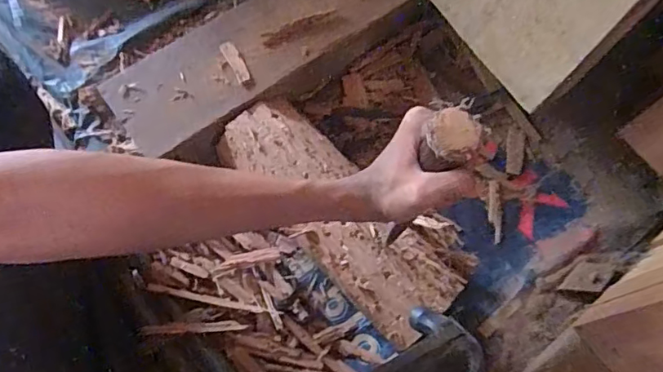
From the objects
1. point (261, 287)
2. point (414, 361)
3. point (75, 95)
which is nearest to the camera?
point (414, 361)

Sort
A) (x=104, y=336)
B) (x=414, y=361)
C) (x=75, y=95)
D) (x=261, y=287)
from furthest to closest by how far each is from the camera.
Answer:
1. (x=75, y=95)
2. (x=261, y=287)
3. (x=104, y=336)
4. (x=414, y=361)

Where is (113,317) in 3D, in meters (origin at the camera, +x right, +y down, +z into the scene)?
(-0.213, 0.128, 0.514)

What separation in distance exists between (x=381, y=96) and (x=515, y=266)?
0.273 metres

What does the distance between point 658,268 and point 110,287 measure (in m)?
0.534

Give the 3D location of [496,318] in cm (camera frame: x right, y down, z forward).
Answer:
(18.0, 14.6, 57.9)

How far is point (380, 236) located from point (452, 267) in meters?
0.091

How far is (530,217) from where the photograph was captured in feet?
2.110

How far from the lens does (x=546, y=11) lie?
1.754 ft

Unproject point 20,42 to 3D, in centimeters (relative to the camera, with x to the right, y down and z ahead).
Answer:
(-38.8, -17.9, 65.8)

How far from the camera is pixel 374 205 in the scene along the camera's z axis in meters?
0.415

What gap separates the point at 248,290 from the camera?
551 millimetres

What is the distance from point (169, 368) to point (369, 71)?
0.424 m

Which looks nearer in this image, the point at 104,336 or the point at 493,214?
the point at 104,336

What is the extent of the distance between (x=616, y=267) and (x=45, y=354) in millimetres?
602

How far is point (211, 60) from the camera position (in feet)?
1.986

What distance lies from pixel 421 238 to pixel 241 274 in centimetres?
19.8

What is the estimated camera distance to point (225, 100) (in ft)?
1.945

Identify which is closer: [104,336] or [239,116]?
[104,336]

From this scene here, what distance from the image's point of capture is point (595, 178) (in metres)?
0.660

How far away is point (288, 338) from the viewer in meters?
0.549

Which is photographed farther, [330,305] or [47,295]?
[330,305]

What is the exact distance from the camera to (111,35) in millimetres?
678
